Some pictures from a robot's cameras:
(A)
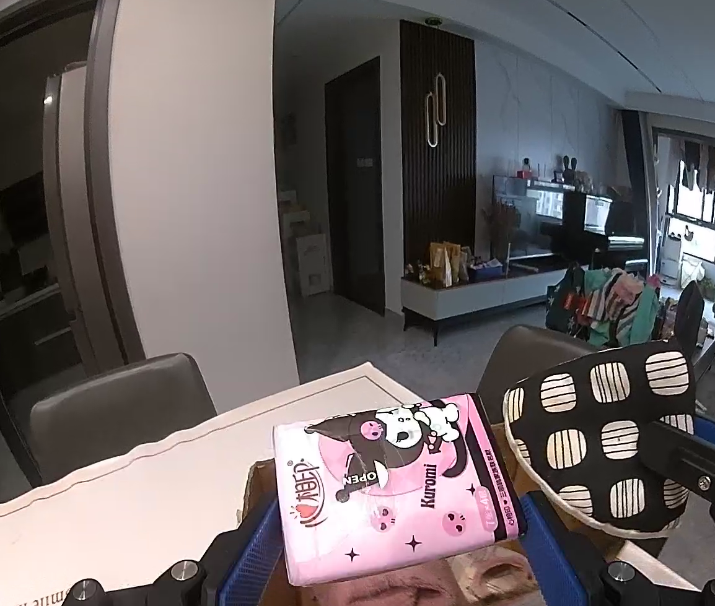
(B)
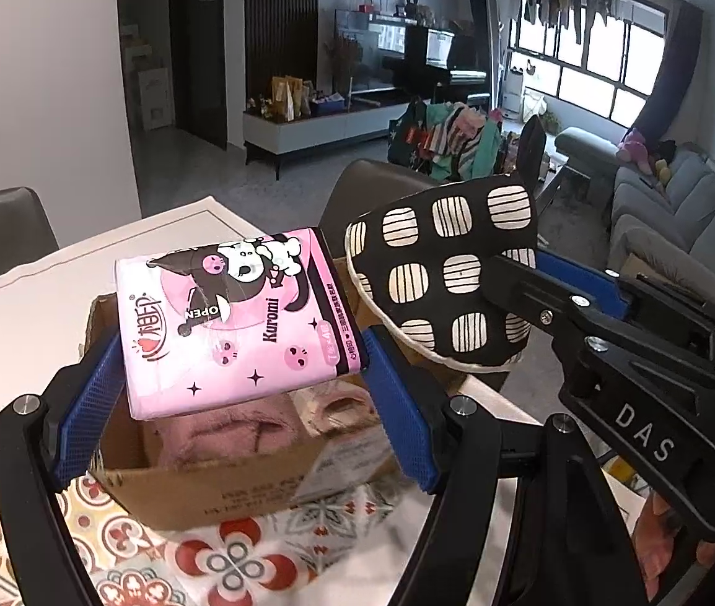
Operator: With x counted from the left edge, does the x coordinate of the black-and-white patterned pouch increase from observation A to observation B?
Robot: No.
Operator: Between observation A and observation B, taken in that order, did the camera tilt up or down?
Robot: Down.
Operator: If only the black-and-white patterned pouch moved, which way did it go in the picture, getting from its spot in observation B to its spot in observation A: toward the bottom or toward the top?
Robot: Toward the bottom.
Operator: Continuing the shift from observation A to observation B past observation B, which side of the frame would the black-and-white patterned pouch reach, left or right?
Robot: Left.
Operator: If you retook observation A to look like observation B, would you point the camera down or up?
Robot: Down.
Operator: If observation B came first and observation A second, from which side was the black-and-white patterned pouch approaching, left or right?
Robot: Left.
